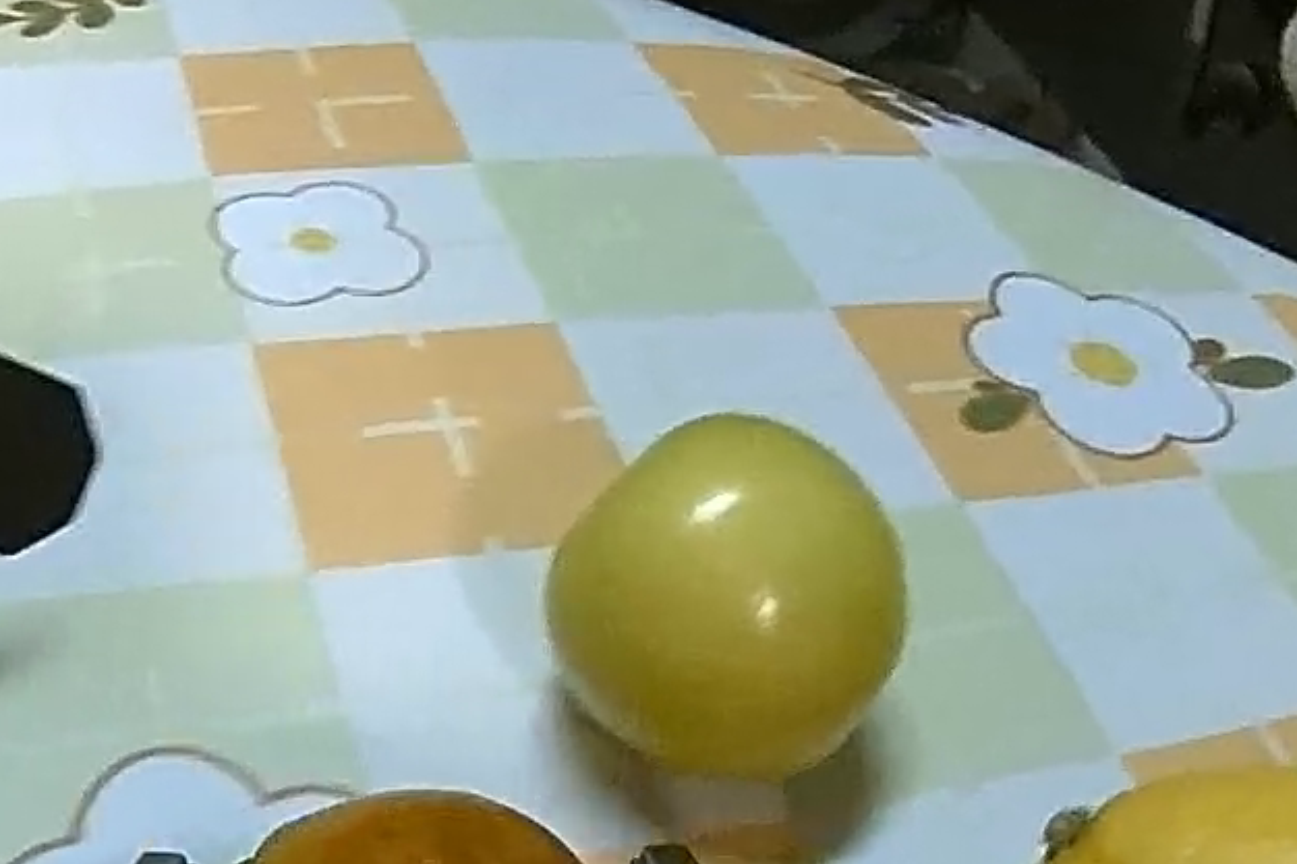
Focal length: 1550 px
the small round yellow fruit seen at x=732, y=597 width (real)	0.043 meters
